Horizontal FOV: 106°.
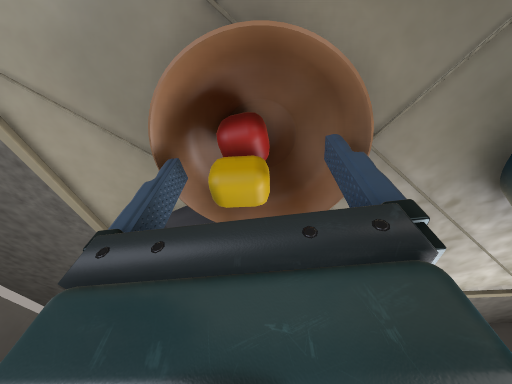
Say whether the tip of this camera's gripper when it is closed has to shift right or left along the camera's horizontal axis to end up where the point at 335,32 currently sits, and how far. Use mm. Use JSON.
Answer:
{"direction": "right", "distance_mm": 60}

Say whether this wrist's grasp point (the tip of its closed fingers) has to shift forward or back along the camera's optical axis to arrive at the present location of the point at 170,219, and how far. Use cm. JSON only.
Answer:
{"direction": "forward", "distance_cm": 11.0}

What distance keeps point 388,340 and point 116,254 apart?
0.079 metres

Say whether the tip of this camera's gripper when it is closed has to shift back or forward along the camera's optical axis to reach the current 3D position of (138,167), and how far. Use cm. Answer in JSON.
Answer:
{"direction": "forward", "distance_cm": 6.1}

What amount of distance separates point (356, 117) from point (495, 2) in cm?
11.2

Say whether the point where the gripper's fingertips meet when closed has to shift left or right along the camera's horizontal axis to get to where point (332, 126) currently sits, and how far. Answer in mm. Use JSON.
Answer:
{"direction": "right", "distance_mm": 66}

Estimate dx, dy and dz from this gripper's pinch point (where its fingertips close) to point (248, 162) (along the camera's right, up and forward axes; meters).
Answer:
(-0.002, -0.006, -0.016)

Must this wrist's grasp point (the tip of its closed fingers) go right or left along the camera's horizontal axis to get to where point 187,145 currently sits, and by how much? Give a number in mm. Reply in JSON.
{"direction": "left", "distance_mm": 57}

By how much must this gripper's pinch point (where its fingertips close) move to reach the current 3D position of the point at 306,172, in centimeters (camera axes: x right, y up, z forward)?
(5.3, -0.7, 4.1)

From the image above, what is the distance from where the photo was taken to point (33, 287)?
6.741 ft

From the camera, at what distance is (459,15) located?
0.129 meters

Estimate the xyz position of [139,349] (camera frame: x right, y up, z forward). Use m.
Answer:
(-0.025, -0.034, 0.042)

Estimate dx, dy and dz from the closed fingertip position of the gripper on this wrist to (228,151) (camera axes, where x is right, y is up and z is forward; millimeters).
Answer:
(-17, 5, -3)

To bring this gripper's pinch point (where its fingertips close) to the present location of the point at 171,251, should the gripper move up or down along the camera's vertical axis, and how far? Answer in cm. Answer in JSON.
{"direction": "down", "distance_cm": 4.5}

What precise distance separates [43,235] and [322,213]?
219.6cm

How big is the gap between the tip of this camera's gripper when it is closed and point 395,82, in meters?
0.130

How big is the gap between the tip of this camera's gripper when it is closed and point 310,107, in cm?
6.3

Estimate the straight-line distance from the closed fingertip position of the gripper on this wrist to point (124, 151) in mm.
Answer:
142

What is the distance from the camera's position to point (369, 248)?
52 mm

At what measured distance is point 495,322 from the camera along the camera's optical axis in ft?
7.527
